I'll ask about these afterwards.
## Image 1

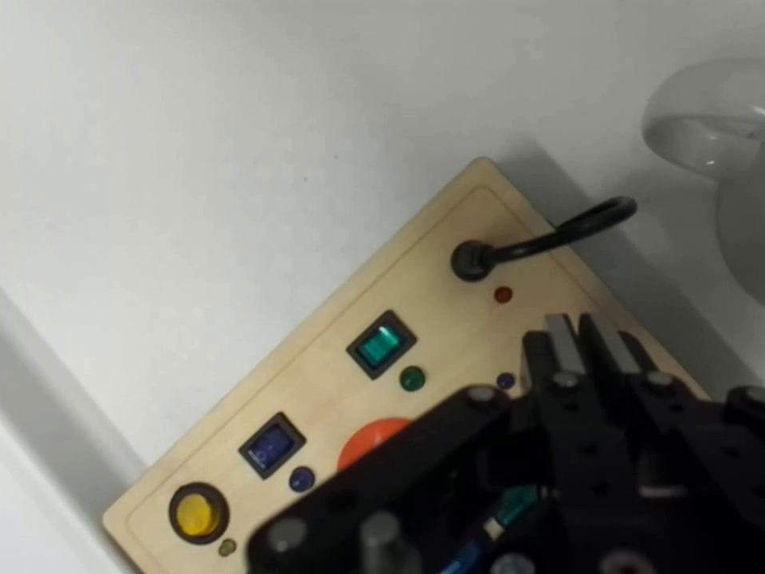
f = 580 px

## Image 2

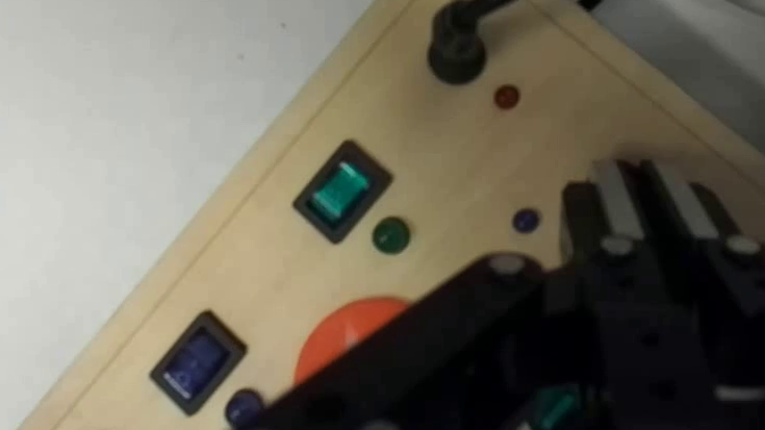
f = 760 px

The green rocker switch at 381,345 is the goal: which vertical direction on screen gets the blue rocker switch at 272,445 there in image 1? up
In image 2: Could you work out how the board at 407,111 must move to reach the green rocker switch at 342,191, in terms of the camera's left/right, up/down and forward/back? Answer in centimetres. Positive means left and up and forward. [1.5, -1.9, 0.1]
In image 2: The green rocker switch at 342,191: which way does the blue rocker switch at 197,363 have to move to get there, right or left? right
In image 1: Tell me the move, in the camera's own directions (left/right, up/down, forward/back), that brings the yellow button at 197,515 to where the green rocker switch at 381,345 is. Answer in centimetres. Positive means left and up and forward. [-6.8, 6.3, -1.3]
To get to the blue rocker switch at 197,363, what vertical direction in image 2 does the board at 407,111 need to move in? down
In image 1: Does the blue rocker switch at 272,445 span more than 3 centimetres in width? no
